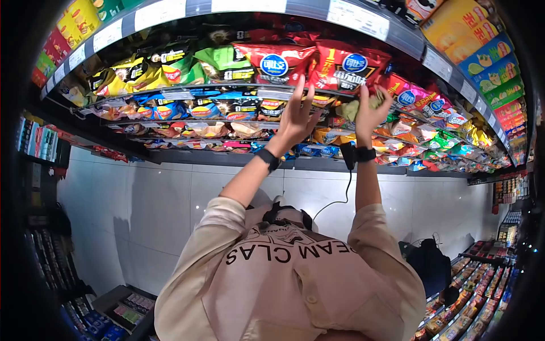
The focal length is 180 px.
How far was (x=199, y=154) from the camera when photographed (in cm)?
121.4

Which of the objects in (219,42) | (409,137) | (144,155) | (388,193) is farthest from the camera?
(388,193)

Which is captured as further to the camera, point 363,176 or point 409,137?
point 409,137

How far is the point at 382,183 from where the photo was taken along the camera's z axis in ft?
5.168

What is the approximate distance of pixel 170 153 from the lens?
1.184 meters

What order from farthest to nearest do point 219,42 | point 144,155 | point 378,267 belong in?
point 144,155
point 219,42
point 378,267

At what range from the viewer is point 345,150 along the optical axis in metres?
0.428

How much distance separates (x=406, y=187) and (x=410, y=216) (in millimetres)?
372

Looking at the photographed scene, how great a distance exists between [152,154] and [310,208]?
147.4 centimetres

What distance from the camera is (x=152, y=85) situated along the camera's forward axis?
359 mm

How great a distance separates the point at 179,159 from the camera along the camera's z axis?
124.2 cm

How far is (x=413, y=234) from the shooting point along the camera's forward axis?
155.3cm

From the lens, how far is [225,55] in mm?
322

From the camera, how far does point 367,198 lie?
382mm

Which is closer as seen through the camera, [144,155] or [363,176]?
[363,176]

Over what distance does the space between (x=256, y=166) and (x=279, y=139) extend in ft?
0.270

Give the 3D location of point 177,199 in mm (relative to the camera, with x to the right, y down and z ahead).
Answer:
(-985, 323, 1402)

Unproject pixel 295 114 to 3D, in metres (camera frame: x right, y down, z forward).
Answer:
(0.029, -0.112, 0.374)

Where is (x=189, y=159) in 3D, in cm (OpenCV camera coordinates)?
(-73.8, -4.3, 124.8)

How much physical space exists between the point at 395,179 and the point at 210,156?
5.859ft

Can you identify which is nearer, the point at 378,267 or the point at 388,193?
the point at 378,267

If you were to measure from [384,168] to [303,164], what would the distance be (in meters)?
0.763

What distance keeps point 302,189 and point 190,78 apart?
50.56 inches
